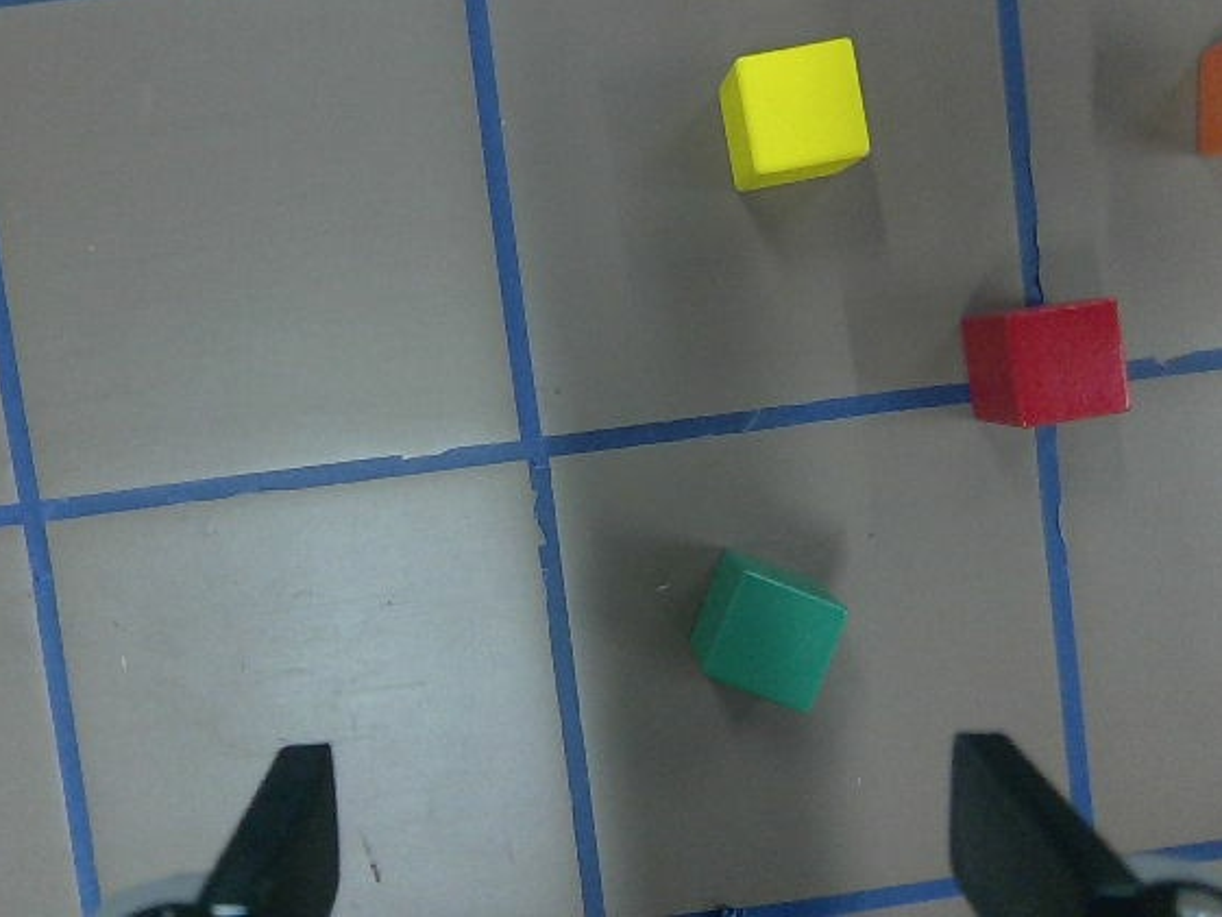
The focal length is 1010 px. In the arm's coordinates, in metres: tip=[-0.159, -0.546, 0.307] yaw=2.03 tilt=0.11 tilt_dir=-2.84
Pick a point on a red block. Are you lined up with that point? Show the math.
Red block: pixel (1042, 362)
Spot straight below the gripper: (579, 514)
Offset right in the picture ≈ 0.195 m
Offset up in the picture ≈ 0.065 m
Picture right, in the arm's axes = (cos(yaw), sin(yaw)) = (cos(2.03), sin(2.03)) = (-0.443, 0.896)
Picture up, in the arm's axes = (-sin(yaw), cos(yaw)) = (-0.896, -0.443)
Move = offset right · picture right + offset up · picture up = 0.195 · (-0.443, 0.896) + 0.065 · (-0.896, -0.443) = (-0.145, 0.146) m
Goal = tip + move = (-0.159, -0.546) + (-0.145, 0.146) = (-0.304, -0.400) m
Distance to move = √((-0.145)² + 0.146²) = 0.206 m
Lined up (within 0.02 m)? 0.206 ≥ 0.02, so no
